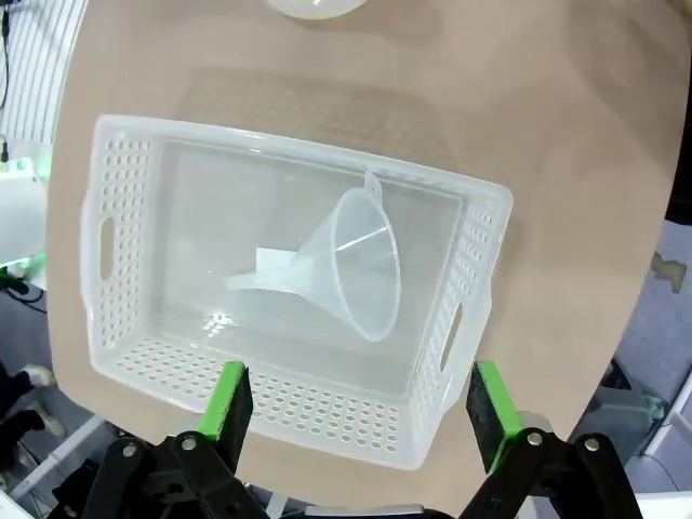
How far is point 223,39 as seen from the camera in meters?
0.276

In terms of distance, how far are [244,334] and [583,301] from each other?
29.7 centimetres

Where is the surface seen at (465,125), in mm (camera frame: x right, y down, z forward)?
(87, -105, 272)

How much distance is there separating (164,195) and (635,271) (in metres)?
0.419

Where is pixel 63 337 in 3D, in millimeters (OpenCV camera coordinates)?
(-339, 85, 376)

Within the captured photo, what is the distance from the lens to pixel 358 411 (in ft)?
1.041

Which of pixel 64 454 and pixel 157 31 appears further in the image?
pixel 64 454

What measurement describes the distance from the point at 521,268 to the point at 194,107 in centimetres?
29.9

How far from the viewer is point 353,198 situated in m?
0.297

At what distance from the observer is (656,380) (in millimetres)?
1072

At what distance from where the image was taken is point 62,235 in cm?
34.2

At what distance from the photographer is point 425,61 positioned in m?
0.263

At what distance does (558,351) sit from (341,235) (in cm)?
21.5

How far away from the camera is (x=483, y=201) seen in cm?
24.7

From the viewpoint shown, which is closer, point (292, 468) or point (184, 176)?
point (184, 176)

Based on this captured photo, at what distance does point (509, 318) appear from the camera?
30.5 centimetres

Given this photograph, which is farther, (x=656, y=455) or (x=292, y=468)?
(x=656, y=455)

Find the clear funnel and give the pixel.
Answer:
(346, 271)
